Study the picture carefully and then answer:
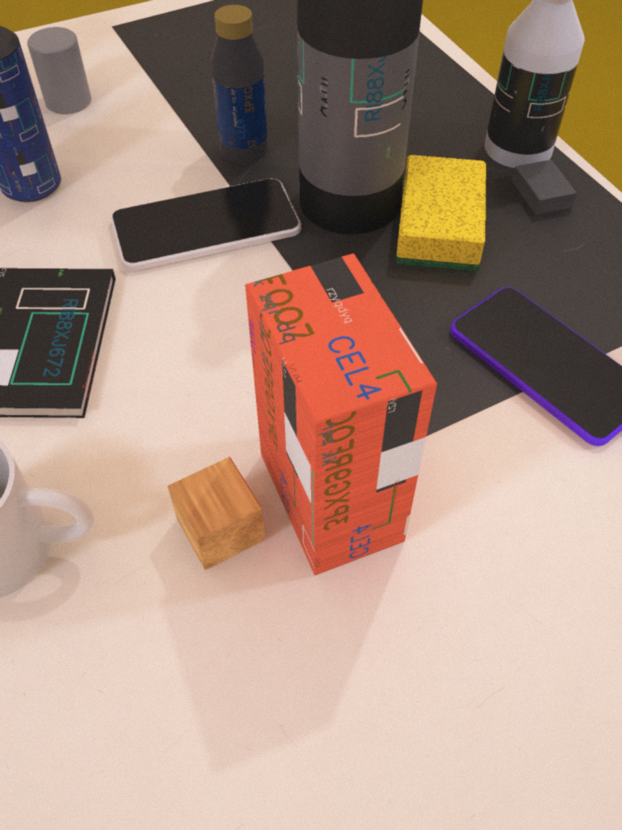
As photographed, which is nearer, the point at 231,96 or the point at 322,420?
the point at 322,420

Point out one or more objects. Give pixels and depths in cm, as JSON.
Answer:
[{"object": "cylinder", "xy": [60, 70], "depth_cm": 73.4}, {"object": "bottle", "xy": [239, 87], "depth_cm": 66.3}]

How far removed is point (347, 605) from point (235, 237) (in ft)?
1.071

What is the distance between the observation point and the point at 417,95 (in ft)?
2.587

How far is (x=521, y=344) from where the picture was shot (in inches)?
22.95

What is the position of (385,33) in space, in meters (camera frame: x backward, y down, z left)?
(-0.530, -0.255, -0.050)

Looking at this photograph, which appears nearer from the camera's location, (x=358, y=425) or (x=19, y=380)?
(x=358, y=425)

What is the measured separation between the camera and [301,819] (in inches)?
15.95

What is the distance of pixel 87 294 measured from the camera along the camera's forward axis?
61.0cm

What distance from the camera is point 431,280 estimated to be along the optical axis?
63.4cm

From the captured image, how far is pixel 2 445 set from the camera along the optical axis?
450mm

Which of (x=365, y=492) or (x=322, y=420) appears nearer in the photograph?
(x=322, y=420)

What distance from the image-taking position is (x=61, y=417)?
0.555 meters

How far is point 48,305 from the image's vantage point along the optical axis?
603mm

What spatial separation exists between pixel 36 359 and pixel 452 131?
0.443 m

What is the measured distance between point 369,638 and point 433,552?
0.069 metres

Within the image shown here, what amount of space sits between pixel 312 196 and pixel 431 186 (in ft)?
0.323

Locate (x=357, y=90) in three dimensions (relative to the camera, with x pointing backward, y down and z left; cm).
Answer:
(-56.0, -23.0, -3.3)
